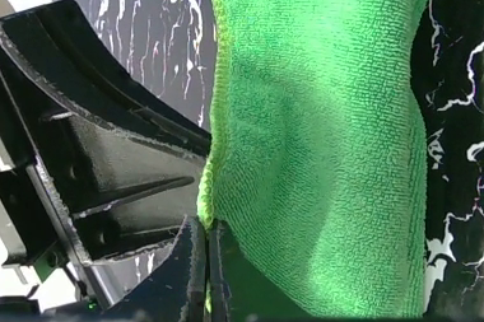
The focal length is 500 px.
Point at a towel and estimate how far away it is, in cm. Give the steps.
Pixel: (324, 108)
Endpoints: (211, 110), (422, 116)
Apparent span = √((422 − 211)² + (116 − 110)²) = 211 px
Real span ≈ 7.0 cm
Distance from the camera = focal length × real span / apparent span = 500 × 7.0 / 211 = 16.6 cm
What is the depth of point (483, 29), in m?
0.150
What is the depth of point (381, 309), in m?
0.163
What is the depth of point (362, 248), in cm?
16.0
